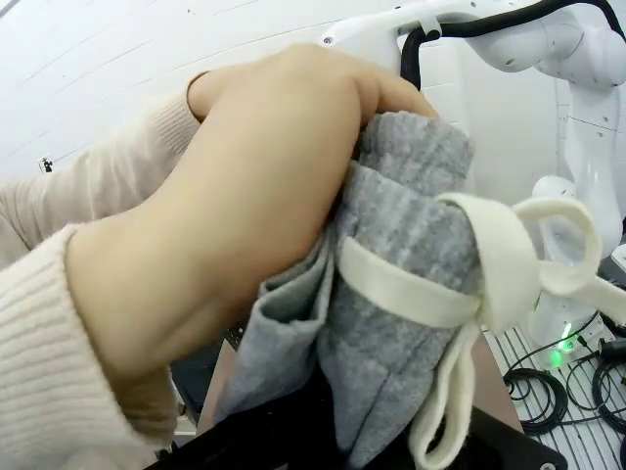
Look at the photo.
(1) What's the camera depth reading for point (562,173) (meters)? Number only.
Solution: 1.58
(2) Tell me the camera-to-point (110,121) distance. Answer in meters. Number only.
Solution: 1.58
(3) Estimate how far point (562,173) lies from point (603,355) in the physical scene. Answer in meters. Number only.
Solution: 1.39
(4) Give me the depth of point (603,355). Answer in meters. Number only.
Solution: 0.58
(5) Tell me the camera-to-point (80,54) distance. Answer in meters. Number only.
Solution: 1.39
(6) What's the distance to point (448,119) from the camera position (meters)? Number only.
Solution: 1.52
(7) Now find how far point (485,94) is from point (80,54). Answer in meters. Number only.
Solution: 2.05
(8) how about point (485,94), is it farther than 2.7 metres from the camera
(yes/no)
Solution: No
